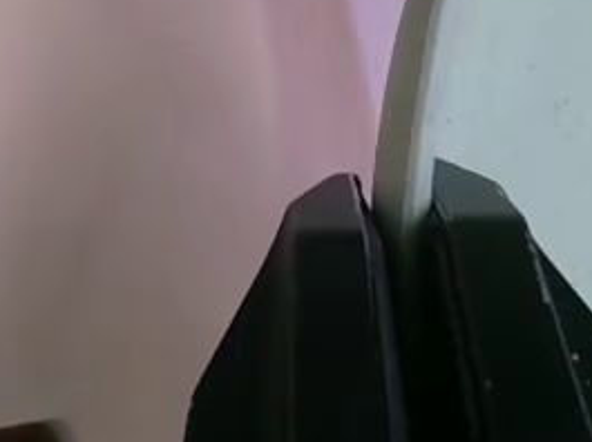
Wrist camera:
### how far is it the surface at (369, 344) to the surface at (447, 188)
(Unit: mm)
21mm

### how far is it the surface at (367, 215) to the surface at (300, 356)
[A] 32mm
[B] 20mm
B

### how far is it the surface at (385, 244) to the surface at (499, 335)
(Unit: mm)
17mm

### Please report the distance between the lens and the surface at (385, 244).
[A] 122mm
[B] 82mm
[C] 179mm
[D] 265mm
B

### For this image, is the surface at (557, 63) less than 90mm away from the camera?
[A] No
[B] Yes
A

